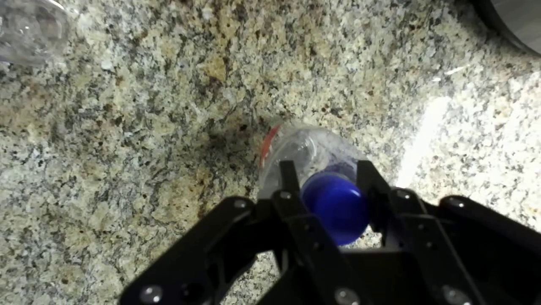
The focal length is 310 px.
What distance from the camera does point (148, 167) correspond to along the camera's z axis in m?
0.310

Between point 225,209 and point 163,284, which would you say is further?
point 225,209

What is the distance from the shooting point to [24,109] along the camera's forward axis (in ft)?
0.964

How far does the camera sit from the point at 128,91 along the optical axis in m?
0.297

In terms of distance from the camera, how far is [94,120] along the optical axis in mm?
300

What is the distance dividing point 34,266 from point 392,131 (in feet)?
1.290

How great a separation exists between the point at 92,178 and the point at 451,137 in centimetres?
36.9

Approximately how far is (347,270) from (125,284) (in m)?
0.324

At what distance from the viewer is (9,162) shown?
0.300 metres

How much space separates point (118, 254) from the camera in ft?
1.056

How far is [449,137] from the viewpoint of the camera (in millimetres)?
325

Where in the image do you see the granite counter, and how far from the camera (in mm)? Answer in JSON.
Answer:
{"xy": [147, 126], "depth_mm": 304}

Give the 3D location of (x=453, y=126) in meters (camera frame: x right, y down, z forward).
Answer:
(0.189, -0.028, 0.324)

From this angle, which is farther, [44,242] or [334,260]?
[44,242]

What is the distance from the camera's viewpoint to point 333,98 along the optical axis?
0.311m

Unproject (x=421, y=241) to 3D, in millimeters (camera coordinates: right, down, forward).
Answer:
(44, 26, 91)

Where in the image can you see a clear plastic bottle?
(291, 145)

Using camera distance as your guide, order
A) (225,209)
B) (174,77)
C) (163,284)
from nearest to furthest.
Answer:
(163,284) < (225,209) < (174,77)

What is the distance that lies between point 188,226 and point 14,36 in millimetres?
239
